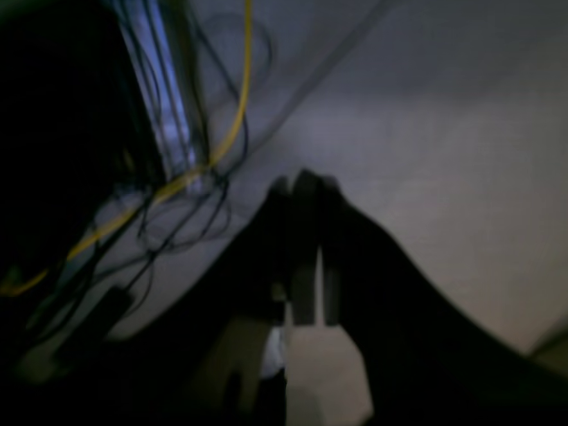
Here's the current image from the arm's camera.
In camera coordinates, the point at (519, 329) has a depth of 111.8 centimetres.
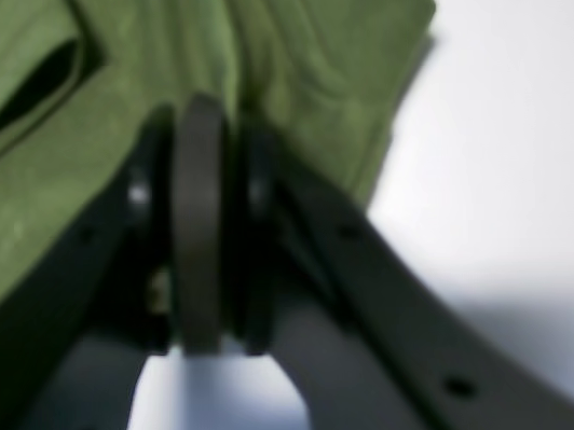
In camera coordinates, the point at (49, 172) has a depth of 14.0 centimetres.
